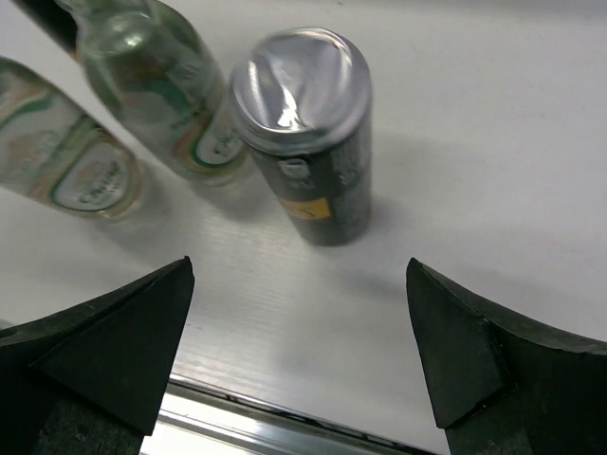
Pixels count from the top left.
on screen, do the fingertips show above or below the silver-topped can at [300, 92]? below
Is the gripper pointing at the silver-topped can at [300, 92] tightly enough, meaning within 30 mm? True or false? false
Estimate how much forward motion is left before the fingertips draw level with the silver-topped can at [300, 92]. 4.0 cm
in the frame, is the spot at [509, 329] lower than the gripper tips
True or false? true
